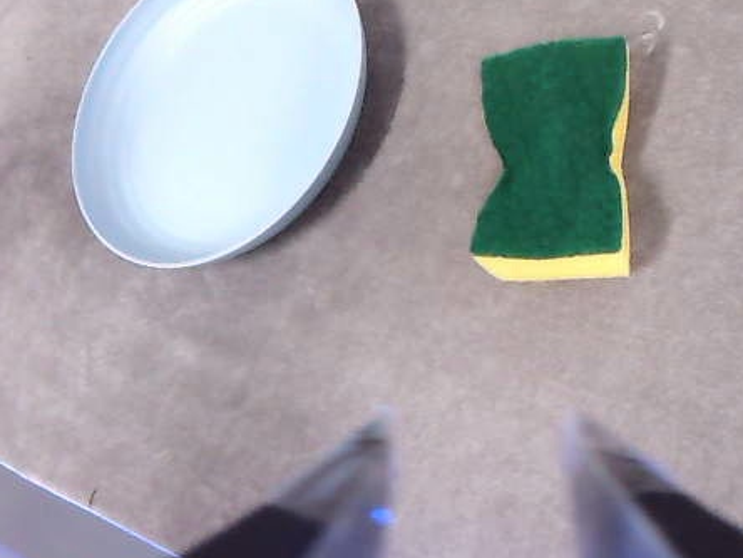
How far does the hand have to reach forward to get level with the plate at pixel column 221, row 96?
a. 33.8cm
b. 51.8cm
a. 33.8cm

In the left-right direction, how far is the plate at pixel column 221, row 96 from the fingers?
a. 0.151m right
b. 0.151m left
b. 0.151m left

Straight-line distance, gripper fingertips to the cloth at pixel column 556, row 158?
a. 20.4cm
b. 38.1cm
a. 20.4cm

